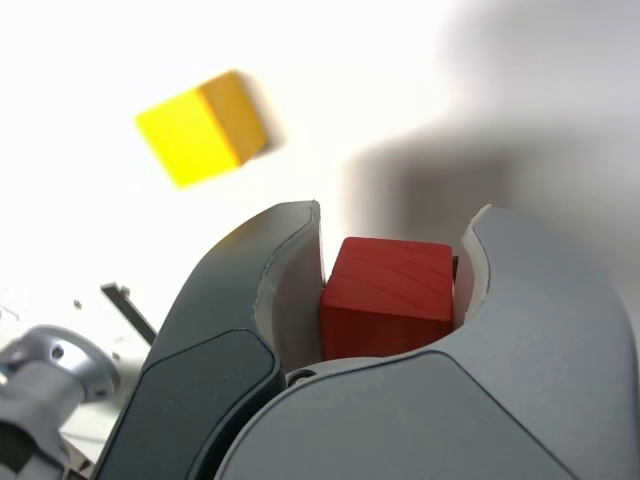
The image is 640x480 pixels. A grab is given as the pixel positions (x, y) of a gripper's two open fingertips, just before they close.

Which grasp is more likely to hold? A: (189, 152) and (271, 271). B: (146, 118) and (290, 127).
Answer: B

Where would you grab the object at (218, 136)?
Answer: [[153, 46], [253, 193]]

